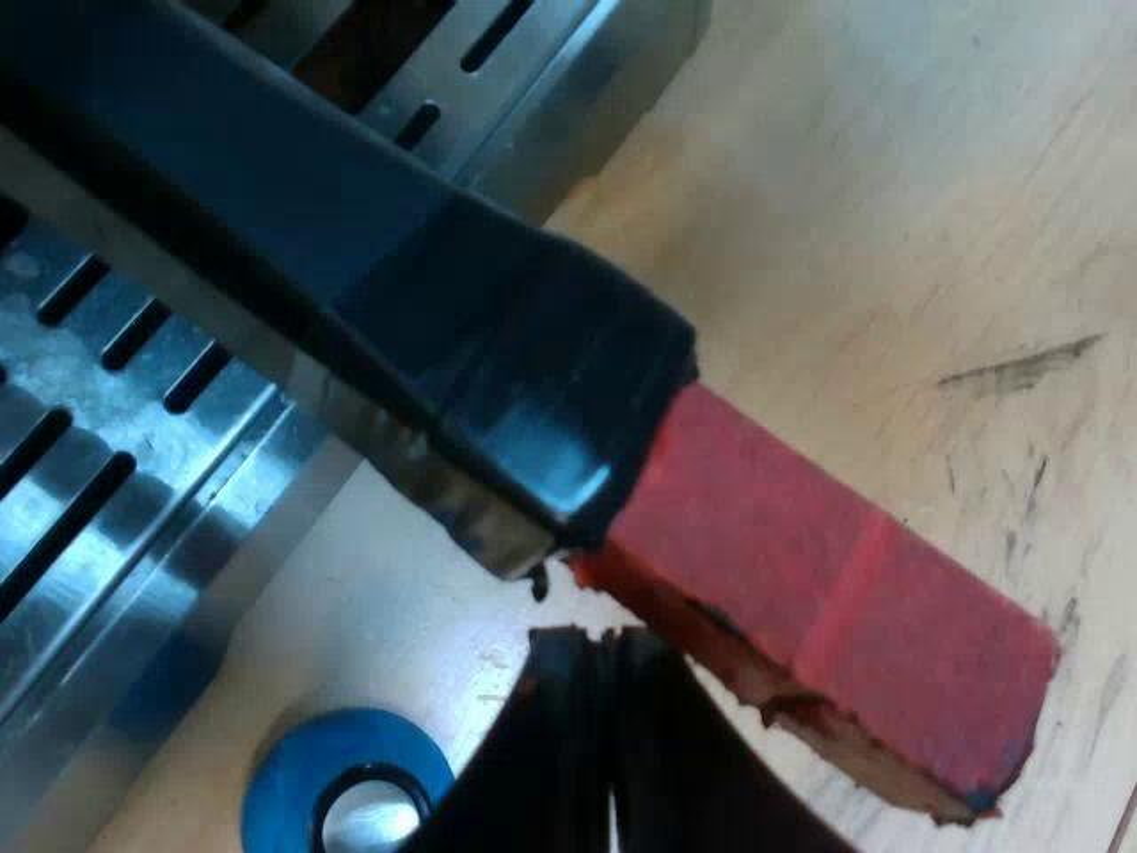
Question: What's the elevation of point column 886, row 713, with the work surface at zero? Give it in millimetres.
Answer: ~202 mm

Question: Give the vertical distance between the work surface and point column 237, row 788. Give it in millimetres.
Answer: ~0 mm

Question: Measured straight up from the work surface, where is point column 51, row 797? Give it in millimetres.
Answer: ~46 mm

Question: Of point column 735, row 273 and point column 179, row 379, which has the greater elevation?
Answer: Point column 179, row 379

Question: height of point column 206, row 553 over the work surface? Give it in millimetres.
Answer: ~53 mm

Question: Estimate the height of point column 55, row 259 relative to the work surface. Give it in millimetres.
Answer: ~57 mm

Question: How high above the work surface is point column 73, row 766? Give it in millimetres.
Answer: ~47 mm

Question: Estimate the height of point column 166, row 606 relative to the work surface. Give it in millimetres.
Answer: ~52 mm

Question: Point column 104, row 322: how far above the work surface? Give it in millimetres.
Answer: ~57 mm

